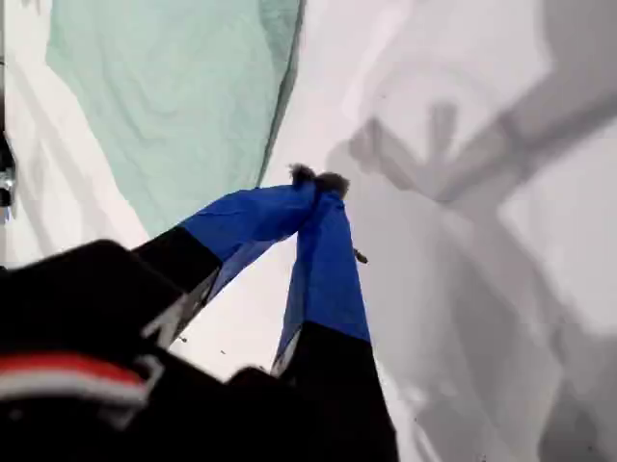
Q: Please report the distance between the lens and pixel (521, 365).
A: 6.3 inches
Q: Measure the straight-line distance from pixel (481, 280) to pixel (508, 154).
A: 1.7 inches
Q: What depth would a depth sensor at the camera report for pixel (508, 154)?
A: 5.6 inches
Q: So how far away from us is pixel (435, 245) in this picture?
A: 6.5 inches
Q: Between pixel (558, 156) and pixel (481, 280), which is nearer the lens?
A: pixel (558, 156)
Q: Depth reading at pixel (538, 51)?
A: 5.1 inches
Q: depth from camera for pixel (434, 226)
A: 6.5 inches
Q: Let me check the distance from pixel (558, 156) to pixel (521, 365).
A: 2.8 inches
